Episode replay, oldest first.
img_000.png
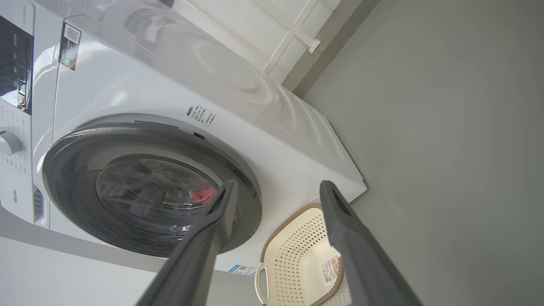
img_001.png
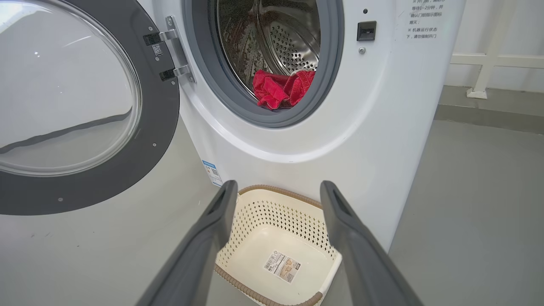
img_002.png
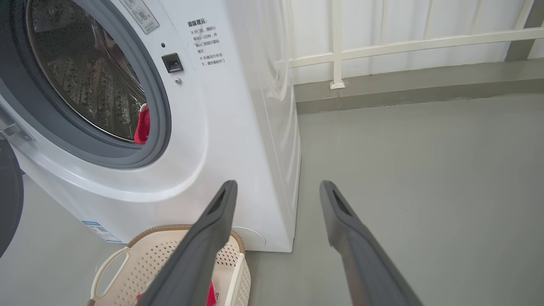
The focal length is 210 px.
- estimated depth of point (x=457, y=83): 0.892 metres
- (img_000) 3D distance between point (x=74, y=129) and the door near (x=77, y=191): 0.157 metres
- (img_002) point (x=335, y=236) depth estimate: 0.085 metres
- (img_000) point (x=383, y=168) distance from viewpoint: 0.579 metres
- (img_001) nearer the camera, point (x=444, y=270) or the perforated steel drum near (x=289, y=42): point (x=444, y=270)
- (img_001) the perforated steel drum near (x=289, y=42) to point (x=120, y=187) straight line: 0.658 metres
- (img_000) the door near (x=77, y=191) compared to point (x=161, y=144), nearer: point (x=161, y=144)
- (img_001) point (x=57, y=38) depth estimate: 0.335 metres
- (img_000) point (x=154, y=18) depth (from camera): 0.464 metres
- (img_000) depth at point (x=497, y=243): 0.332 metres
